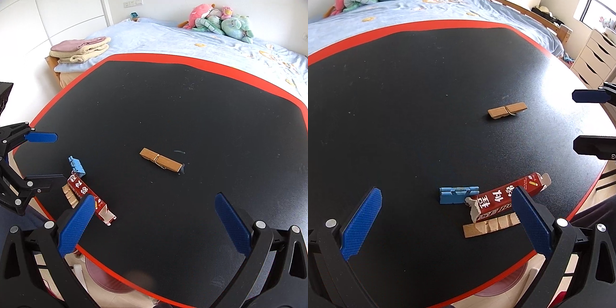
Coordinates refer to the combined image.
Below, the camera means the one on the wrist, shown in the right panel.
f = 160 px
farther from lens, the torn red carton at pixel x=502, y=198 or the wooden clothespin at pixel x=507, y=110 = wooden clothespin
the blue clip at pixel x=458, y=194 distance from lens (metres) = 0.13
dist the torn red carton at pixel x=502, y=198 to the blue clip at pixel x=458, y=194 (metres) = 0.04
